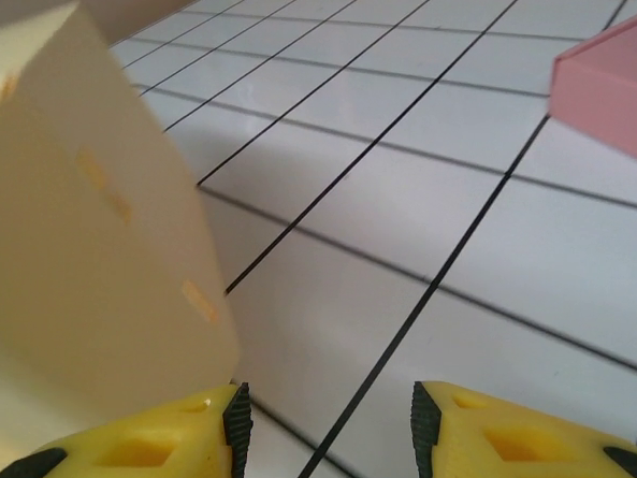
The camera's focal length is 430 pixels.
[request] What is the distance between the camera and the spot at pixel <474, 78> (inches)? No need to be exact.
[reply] around 14 in
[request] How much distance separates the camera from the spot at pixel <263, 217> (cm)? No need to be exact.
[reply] around 29 cm
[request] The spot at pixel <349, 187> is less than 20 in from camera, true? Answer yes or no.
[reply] yes
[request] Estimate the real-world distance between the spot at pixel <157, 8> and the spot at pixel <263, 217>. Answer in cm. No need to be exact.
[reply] around 63 cm
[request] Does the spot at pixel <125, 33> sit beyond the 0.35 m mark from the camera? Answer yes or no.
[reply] yes
